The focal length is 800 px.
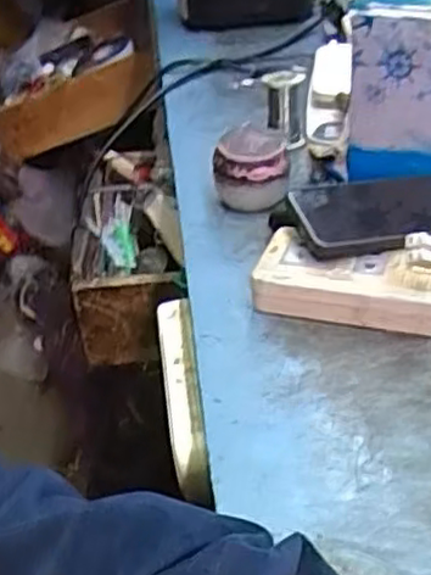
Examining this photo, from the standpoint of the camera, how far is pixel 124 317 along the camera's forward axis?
0.783 meters

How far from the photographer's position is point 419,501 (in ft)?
1.319

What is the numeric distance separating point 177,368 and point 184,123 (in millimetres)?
404

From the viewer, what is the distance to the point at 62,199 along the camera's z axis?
2.147 metres

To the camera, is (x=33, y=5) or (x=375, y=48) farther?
(x=33, y=5)

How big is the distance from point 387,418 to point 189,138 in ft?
1.579

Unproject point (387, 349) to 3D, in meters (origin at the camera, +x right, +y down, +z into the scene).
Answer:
(0.111, 0.041, 0.513)

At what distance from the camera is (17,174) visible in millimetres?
2113

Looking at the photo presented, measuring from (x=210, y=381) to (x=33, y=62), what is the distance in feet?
3.975

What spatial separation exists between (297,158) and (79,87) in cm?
77.5

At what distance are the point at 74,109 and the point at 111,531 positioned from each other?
115.9 centimetres

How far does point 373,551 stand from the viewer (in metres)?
0.378

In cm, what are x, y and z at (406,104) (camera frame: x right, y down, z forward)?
(14.4, -13.7, 62.3)

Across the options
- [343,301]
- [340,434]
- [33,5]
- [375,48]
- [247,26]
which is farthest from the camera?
[33,5]

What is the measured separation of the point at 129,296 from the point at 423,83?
0.330 metres

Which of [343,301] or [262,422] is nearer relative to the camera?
[262,422]

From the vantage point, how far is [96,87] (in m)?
1.406

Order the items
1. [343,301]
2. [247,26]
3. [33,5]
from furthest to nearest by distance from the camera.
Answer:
1. [33,5]
2. [247,26]
3. [343,301]

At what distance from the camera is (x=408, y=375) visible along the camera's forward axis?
1.601 ft

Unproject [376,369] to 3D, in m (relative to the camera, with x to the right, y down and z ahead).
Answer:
(0.101, 0.052, 0.496)

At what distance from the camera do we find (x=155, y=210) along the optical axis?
2.676 ft

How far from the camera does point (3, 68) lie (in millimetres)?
1605
